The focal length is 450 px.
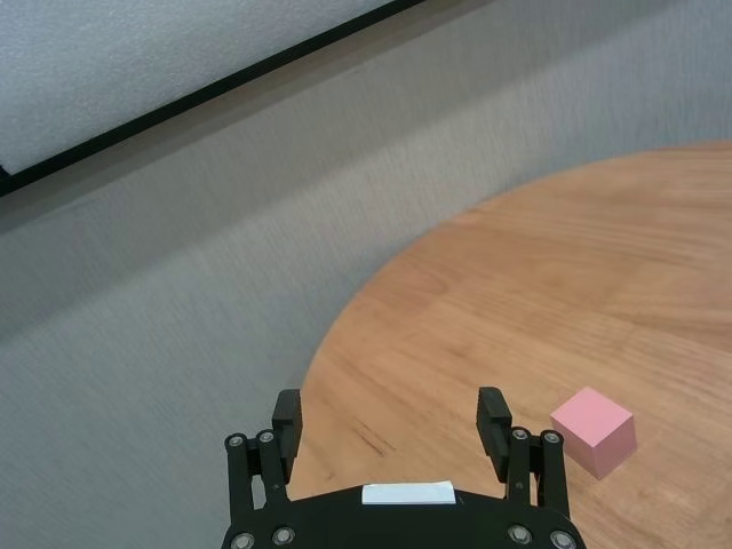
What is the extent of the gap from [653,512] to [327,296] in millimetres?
389

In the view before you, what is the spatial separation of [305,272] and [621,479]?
1.221ft

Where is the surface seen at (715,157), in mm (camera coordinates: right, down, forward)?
(365, -125, 457)

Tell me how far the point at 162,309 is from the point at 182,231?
3.55 inches

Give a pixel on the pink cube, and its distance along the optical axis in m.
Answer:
(593, 428), 0.240 m

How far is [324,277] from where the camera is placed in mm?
539

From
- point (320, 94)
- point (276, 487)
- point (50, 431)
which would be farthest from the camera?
point (50, 431)

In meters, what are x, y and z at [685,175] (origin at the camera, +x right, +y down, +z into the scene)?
(0.330, -0.105, 0.451)

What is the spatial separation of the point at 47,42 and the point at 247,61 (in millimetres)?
156

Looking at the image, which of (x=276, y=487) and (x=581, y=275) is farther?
(x=581, y=275)

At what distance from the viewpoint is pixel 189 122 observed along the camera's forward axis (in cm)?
42.6

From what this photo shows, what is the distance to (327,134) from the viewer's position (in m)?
0.48

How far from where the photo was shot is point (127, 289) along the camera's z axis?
46.4cm

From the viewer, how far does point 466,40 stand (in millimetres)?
491

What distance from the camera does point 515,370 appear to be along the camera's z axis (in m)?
0.33

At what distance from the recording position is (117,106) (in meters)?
0.39

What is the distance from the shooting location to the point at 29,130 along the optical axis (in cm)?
37.0

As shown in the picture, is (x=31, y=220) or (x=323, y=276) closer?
(x=31, y=220)
